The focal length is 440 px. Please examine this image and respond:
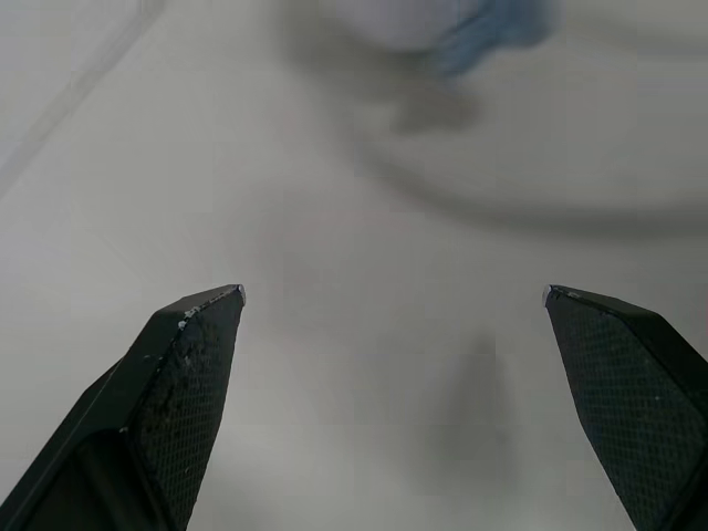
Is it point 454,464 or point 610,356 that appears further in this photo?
point 454,464

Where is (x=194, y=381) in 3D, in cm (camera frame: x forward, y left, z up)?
(7.2, 2.6, -1.9)

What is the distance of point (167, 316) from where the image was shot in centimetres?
7.2

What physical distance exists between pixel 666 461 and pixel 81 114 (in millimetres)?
216

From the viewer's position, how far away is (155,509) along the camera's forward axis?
6.1 cm

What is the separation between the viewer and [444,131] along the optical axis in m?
0.140

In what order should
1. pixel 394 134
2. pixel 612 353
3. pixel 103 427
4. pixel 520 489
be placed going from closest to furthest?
pixel 103 427
pixel 612 353
pixel 520 489
pixel 394 134

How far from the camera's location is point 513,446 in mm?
108

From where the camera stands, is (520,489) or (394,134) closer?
(520,489)

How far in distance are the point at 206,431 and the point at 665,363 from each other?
0.244 ft

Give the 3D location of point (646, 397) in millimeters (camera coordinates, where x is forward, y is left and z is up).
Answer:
(66, -45, -20)

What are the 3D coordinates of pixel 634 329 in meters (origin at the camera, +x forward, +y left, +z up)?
(0.071, -0.046, -0.010)

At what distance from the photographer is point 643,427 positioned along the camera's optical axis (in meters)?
0.067

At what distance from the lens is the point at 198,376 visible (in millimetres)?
74

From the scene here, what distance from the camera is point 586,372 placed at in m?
0.085

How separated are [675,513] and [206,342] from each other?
76 mm

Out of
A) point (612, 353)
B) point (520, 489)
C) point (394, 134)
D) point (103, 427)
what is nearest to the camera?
point (103, 427)

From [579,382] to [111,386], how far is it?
85mm

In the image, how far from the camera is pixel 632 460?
70mm

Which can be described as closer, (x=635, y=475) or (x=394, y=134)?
(x=635, y=475)

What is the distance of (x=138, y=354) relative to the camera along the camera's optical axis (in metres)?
0.065

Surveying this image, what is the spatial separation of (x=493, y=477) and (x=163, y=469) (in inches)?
3.09
